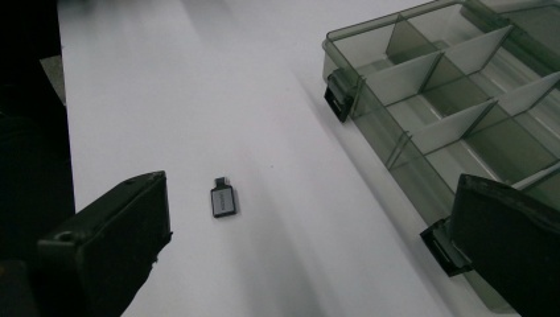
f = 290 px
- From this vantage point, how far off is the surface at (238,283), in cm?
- 16cm
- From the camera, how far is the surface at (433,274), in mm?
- 162mm
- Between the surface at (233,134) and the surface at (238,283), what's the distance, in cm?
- 11cm
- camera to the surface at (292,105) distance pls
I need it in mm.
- 230mm
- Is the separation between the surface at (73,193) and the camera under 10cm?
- no
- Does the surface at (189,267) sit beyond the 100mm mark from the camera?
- yes
